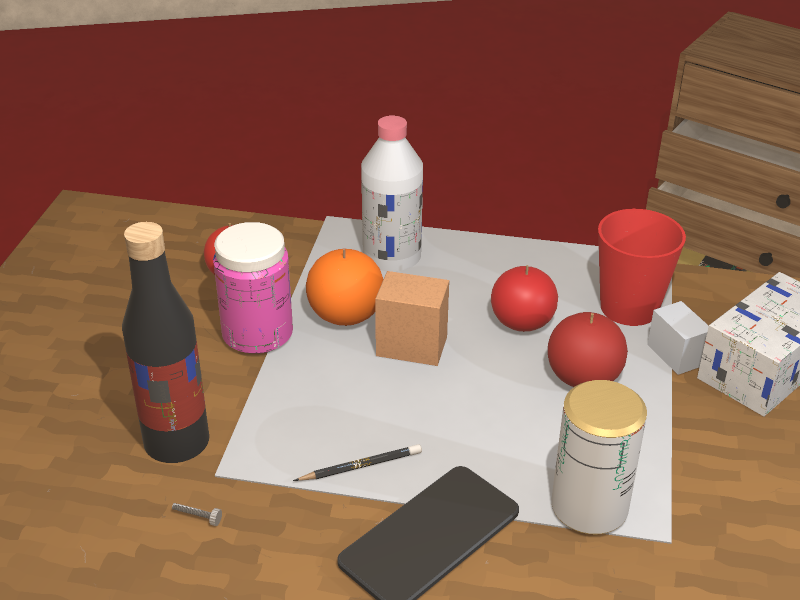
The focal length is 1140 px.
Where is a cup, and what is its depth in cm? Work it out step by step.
Location: (636, 275)
Edge pixels: (642, 209), (642, 324)
Span in the image = 324 - 209 = 115 px
Actual span ≈ 11.9 cm
Depth = focal length · actual span / span in the image = 1140 · 11.9 / 115 = 118.0 cm
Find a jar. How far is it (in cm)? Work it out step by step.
Location: (253, 287)
Edge pixels: (246, 223), (261, 352)
Span in the image = √((261 - 246)² + (352 - 223)²) = 130 px
Actual span ≈ 12.9 cm
Depth = focal length · actual span / span in the image = 1140 · 12.9 / 130 = 113.1 cm
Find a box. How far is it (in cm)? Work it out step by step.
Location: (411, 318)
Edge pixels: (405, 360), (417, 275)
Span in the image = √((417 - 405)² + (360 - 275)²) = 86 px
Actual span ≈ 8.6 cm
Depth = focal length · actual span / span in the image = 1140 · 8.6 / 86 = 114.0 cm
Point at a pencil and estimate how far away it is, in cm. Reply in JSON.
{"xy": [362, 463], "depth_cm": 101.8}
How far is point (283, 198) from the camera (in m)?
3.071
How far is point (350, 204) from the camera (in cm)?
305.0
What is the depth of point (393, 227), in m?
1.219
